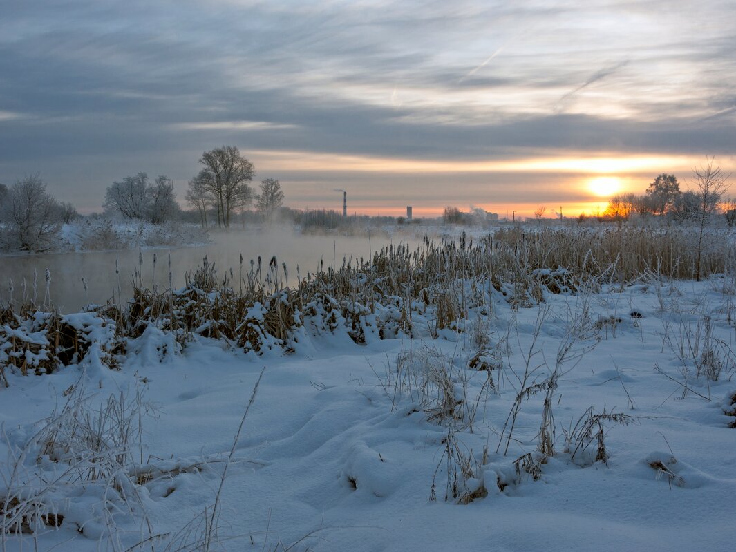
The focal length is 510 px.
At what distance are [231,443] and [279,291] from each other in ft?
9.90

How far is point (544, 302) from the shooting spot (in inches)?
304

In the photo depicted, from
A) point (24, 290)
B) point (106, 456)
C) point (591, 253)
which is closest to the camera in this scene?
point (106, 456)

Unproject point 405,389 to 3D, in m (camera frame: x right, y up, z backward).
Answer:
(0.24, -0.74, -3.35)

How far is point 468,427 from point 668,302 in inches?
208

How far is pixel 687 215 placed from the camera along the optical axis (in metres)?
12.1

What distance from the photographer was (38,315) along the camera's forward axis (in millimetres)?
4723

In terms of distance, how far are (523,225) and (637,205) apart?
43.6ft

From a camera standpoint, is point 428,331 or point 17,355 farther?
point 428,331

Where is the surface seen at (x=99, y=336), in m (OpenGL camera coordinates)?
(-2.51, -0.56, -4.69)

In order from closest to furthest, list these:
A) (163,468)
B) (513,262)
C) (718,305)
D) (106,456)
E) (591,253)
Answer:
(106,456) < (163,468) < (718,305) < (513,262) < (591,253)

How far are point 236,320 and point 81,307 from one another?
602cm

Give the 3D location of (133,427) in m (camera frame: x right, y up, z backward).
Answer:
(-1.39, -0.90, -2.97)

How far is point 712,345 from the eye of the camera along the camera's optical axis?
4.42 metres

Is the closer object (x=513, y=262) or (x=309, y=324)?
(x=309, y=324)

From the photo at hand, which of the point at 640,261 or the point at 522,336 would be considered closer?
the point at 522,336

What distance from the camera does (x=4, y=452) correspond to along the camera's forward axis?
2738 mm

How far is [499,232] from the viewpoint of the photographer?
17382 millimetres

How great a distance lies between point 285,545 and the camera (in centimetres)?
195

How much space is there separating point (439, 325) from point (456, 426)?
3.31 meters

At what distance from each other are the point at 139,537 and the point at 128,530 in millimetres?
128

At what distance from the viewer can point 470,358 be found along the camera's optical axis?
4338 mm

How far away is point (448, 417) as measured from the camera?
285 cm
